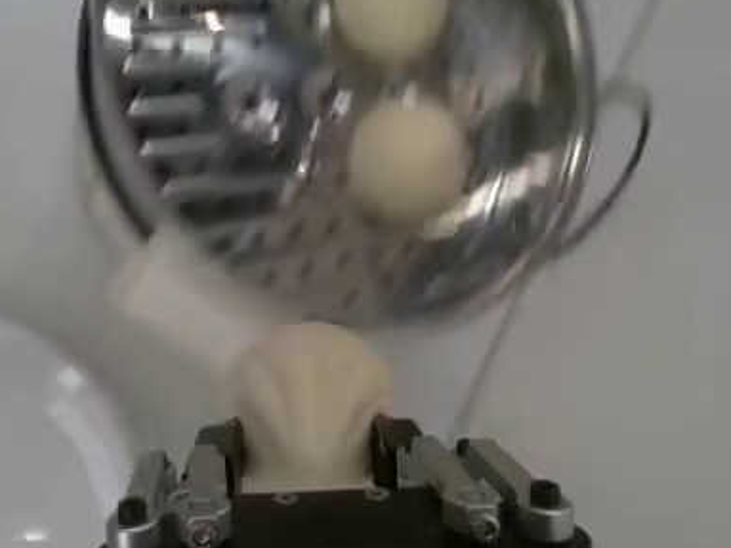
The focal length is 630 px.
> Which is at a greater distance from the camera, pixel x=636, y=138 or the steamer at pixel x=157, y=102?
pixel x=636, y=138
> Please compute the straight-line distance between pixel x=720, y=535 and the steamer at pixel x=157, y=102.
67.0 centimeters
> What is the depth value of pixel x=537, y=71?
41.9 centimeters
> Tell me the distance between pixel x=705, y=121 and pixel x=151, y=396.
58.0 centimeters
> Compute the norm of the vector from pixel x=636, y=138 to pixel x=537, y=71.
26.5 centimeters
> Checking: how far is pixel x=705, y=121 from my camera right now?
66.1 centimeters
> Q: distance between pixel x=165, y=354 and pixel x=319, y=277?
17.5 centimeters
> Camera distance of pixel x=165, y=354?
48.1 centimeters
